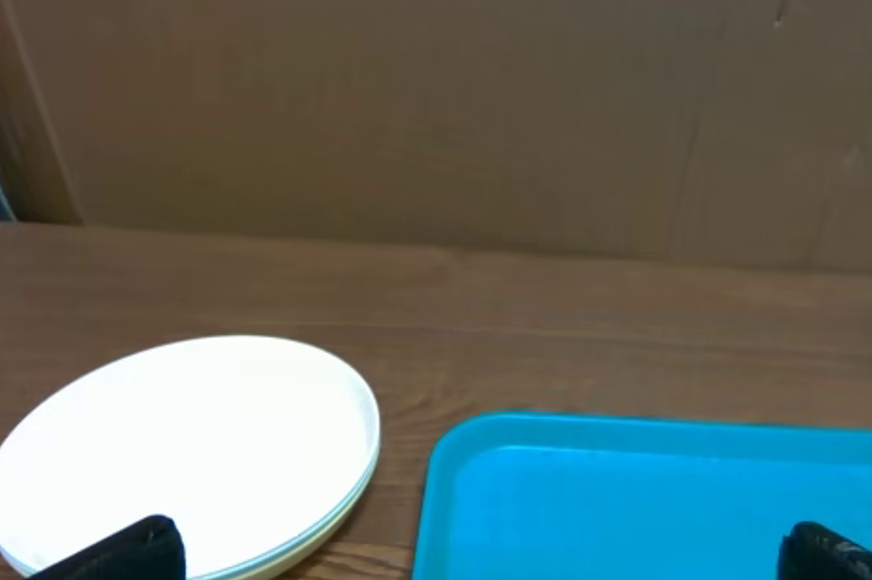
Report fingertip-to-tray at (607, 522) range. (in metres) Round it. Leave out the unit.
0.24

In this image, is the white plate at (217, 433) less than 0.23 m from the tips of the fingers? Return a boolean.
False

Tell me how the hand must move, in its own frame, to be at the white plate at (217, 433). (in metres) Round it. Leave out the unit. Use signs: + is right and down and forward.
[-0.15, 0.13, 0.22]

